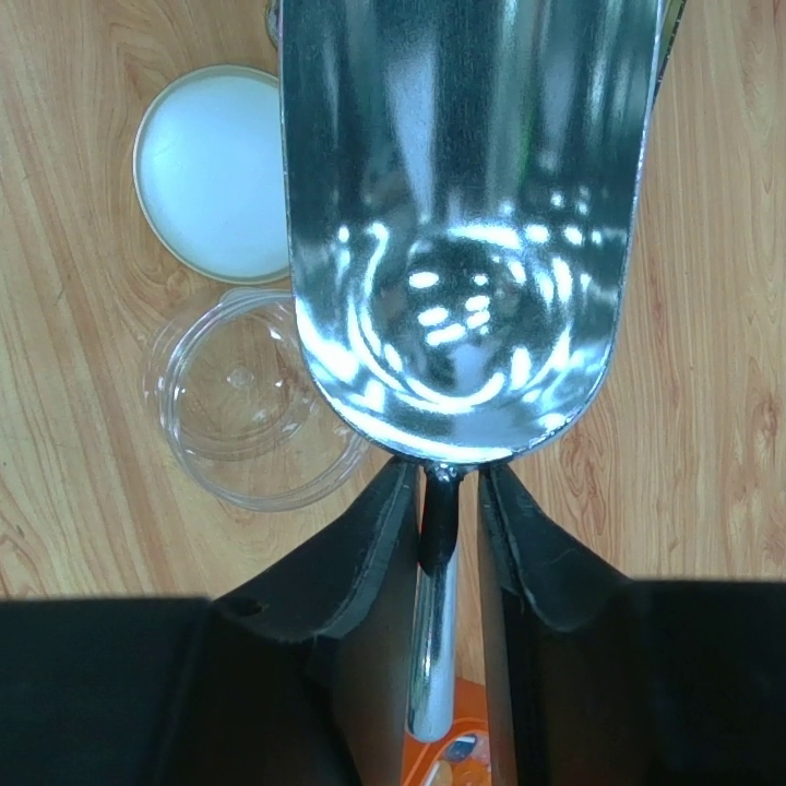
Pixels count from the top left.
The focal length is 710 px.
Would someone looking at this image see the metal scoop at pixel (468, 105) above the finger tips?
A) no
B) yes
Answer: B
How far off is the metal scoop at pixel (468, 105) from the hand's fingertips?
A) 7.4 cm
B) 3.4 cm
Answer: A
